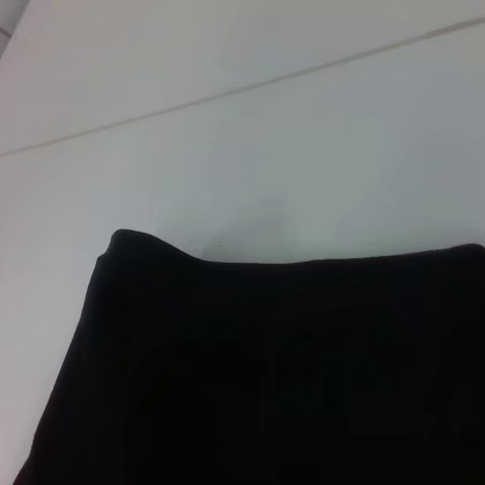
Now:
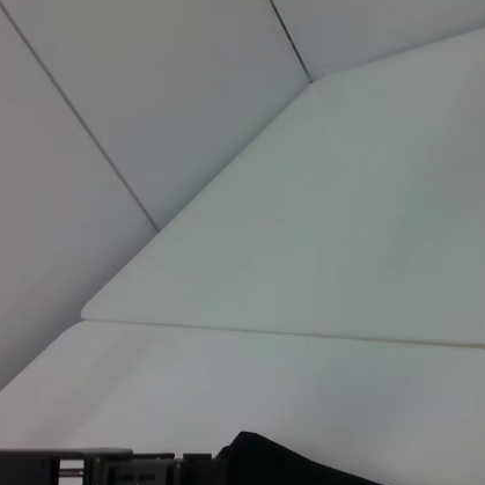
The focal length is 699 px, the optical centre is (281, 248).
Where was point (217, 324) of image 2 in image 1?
[110, 121]
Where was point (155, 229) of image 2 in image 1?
[6, 35]
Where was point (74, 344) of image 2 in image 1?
out of view
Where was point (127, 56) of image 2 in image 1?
out of view
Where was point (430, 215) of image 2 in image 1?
out of view
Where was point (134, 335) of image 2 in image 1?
[20, 165]
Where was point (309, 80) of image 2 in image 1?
out of view
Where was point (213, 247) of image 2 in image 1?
[78, 33]
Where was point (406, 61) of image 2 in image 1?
out of view
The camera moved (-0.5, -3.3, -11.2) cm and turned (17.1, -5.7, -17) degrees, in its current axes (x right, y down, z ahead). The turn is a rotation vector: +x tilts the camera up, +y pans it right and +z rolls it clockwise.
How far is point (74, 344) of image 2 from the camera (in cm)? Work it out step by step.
Same point in image 1: out of view, so can't triangulate
Depth by eye ≈ 79.3 cm
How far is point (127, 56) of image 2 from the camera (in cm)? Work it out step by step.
Same point in image 1: out of view, so can't triangulate
Depth by eye ≈ 92.8 cm
